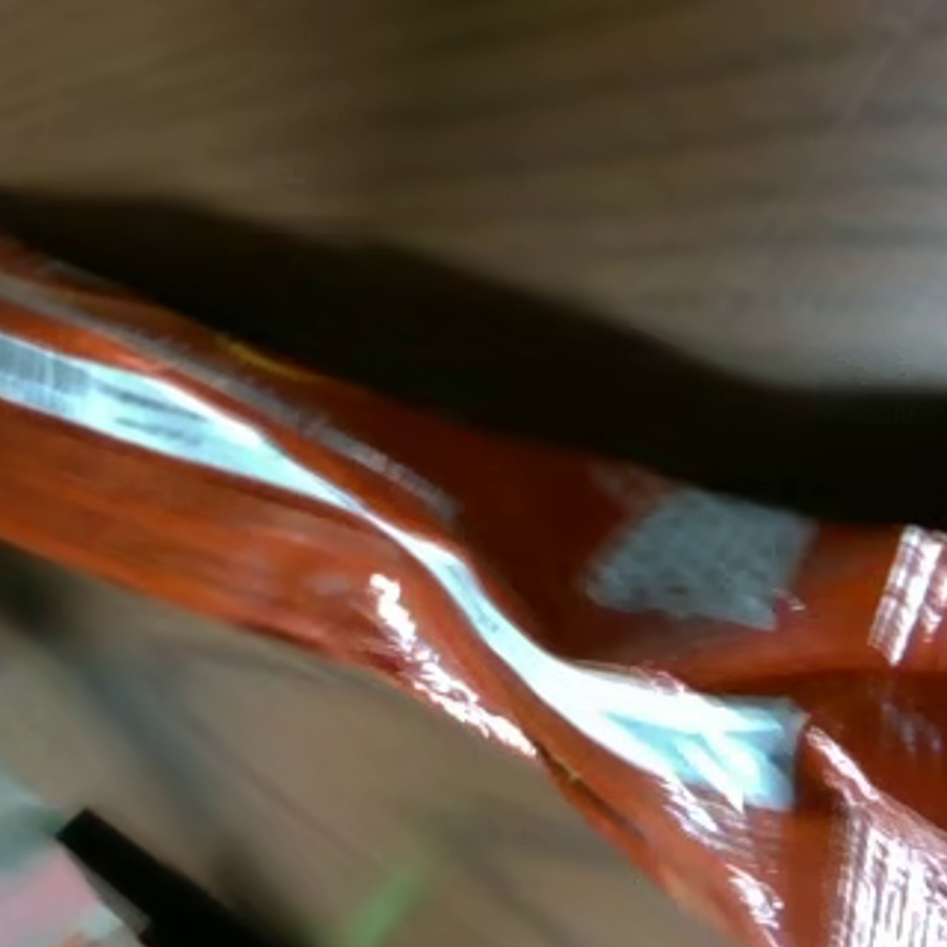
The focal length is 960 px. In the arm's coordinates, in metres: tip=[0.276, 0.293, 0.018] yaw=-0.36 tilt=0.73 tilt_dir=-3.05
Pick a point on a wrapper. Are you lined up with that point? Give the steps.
Wrapper: pixel (732, 658)
Spot straight below the gripper: (527, 720)
Offset right in the image ≈ 0.017 m
Offset up in the image ≈ 0.019 m
Image right, in the arm's axes = (cos(yaw), sin(yaw)) = (cos(-0.36), sin(-0.36)) = (0.936, -0.352)
Image up, in the arm's axes = (-sin(yaw), cos(yaw)) = (0.352, 0.936)
Move = offset right · image right + offset up · image up = 0.017 · (0.936, -0.352) + 0.019 · (0.352, 0.936) = (0.023, 0.012) m
Goal = tip + move = (0.276, 0.293) + (0.023, 0.012) = (0.299, 0.305) m
Length of the move = √(0.023² + 0.012²) = 0.026 m
Lined up (within 0.02 m)? 0.026 ≥ 0.02, so no
